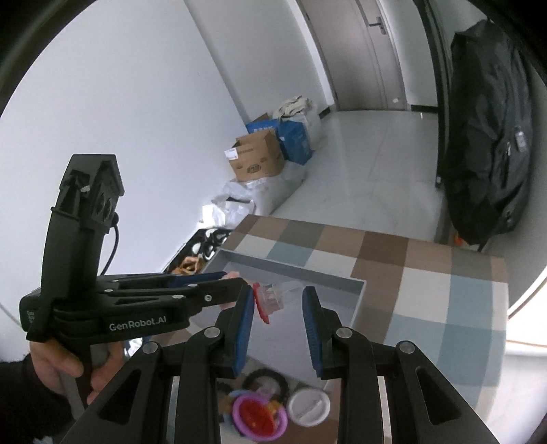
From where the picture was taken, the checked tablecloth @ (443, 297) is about 17 cm away.
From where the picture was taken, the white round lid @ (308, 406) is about 15 cm away.
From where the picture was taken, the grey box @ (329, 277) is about 19 cm away.
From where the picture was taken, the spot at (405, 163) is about 105 cm away.
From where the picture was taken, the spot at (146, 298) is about 10 cm away.
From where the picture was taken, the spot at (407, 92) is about 148 cm away.
